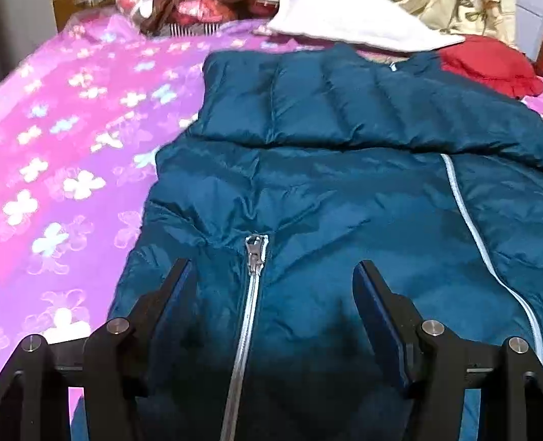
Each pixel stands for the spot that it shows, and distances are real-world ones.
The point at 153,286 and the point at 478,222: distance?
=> 246mm
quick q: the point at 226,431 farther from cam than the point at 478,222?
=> nope
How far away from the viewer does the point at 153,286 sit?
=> 162mm
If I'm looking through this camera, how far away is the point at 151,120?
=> 337mm
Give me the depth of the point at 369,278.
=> 105mm
